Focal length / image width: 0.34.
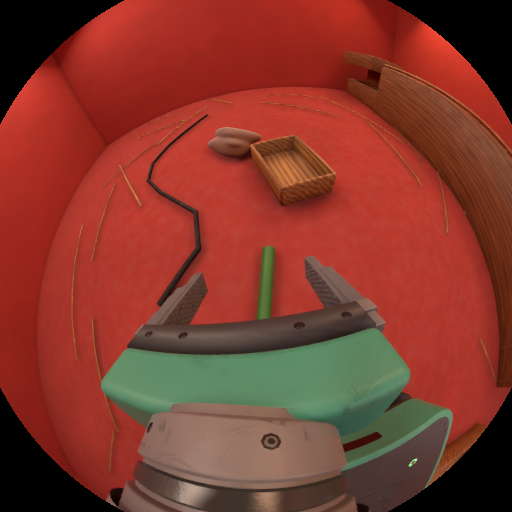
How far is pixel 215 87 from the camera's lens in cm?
124.0

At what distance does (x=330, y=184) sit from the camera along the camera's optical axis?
52.1 cm

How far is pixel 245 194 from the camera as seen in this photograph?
601 mm

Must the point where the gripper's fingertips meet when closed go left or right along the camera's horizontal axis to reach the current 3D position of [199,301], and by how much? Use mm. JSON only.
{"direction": "left", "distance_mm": 54}

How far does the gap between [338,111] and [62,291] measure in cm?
227.7

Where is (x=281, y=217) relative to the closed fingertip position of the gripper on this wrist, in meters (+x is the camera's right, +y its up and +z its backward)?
(0.084, 0.144, -0.357)

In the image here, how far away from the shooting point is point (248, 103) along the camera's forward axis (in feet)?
3.506

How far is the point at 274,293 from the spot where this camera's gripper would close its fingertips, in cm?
28.1

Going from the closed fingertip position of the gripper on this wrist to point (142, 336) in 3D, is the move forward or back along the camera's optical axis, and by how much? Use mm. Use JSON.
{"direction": "back", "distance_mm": 118}

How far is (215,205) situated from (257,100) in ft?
4.230

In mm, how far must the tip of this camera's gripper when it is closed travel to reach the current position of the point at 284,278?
292

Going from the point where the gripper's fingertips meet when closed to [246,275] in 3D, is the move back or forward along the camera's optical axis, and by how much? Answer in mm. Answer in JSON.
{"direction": "forward", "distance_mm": 294}

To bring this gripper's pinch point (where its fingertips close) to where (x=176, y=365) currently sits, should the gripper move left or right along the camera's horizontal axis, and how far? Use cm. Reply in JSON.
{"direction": "left", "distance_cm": 2.6}

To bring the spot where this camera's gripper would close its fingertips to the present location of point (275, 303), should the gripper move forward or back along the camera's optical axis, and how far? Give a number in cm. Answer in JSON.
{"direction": "forward", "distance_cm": 25.4}

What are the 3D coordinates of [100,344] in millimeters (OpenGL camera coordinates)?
(-620, -353, -427)

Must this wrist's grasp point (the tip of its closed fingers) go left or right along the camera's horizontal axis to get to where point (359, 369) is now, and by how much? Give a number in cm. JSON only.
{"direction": "right", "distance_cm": 3.2}

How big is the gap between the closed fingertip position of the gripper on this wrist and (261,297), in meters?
0.247

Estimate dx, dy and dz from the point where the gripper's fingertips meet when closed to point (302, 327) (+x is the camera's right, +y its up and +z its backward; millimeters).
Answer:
(20, -7, 122)

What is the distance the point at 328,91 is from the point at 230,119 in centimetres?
136.7

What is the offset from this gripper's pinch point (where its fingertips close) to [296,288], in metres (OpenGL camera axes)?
(0.110, -0.066, -0.263)
